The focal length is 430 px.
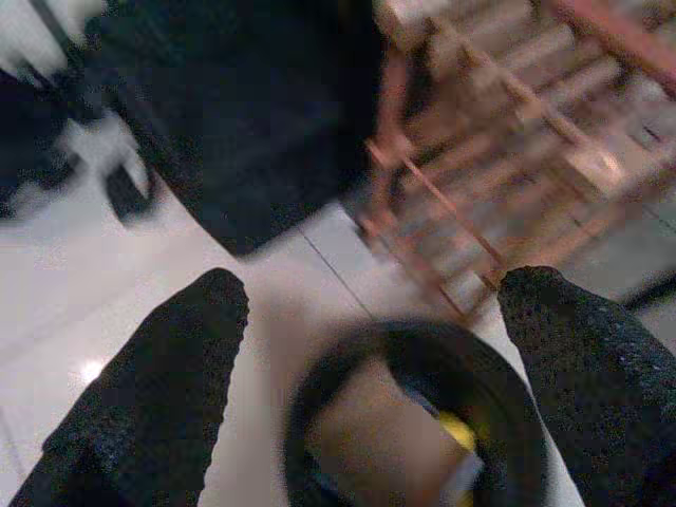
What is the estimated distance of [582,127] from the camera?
0.315 meters

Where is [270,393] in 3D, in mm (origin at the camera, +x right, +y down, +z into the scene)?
(-102, 204, 619)

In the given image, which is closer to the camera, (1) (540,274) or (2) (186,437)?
(2) (186,437)

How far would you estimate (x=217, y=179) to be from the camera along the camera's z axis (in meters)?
0.513

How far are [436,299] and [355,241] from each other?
162mm

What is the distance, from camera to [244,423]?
602mm

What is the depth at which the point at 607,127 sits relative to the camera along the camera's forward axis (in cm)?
28.2

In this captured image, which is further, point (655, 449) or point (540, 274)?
point (540, 274)

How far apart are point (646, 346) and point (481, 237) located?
40.0 cm

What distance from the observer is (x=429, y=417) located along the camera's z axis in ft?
1.759

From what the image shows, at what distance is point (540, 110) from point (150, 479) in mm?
314

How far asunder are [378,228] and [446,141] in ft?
0.569

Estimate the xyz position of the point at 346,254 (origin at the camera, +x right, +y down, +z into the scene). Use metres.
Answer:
(0.009, 0.002, 0.704)

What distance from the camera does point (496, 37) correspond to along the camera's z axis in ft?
1.130

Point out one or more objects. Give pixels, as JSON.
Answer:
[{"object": "round black rubbish bin", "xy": [317, 392]}]

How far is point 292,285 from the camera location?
2.245ft

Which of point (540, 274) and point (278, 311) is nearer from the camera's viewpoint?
point (540, 274)

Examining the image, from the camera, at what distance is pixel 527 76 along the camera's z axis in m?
0.325
